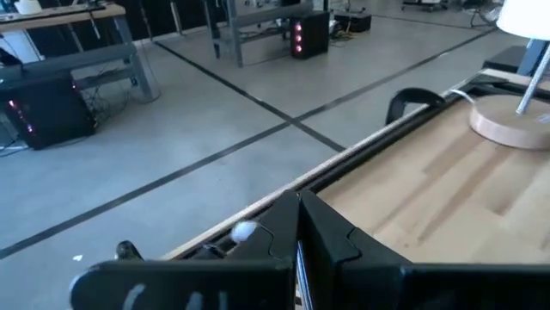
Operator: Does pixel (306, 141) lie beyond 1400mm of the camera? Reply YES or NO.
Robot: YES
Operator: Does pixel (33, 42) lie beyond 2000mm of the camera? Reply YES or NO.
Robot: YES
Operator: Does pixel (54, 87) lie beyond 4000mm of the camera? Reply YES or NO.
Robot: NO
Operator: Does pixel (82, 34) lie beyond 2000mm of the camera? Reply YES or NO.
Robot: YES
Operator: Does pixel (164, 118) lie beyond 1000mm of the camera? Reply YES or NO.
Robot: YES
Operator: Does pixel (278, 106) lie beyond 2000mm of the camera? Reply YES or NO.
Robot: YES
